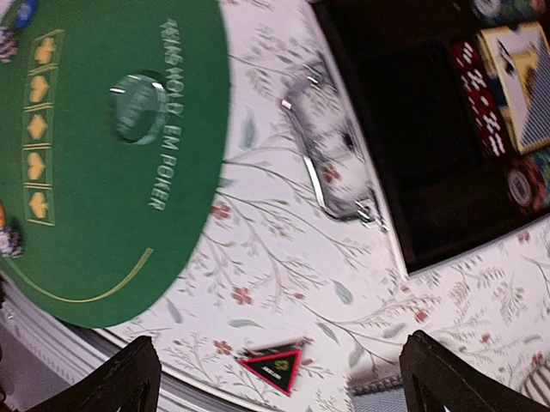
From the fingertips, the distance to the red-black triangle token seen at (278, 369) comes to 6.7 inches.
